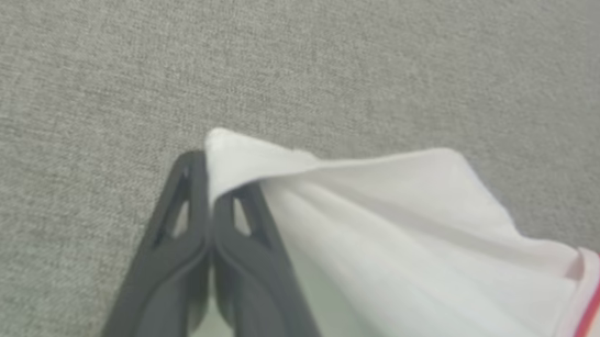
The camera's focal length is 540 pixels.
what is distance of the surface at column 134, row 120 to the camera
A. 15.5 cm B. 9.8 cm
A. 15.5 cm
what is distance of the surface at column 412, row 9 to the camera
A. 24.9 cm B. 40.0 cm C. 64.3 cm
A. 24.9 cm
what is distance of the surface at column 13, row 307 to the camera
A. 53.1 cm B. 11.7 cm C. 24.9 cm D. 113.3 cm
B. 11.7 cm
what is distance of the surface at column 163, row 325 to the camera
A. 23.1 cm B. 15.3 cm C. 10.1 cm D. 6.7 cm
D. 6.7 cm
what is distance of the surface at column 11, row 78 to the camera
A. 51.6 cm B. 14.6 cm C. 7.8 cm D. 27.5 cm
B. 14.6 cm
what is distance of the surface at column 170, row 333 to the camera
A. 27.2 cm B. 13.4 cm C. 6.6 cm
C. 6.6 cm
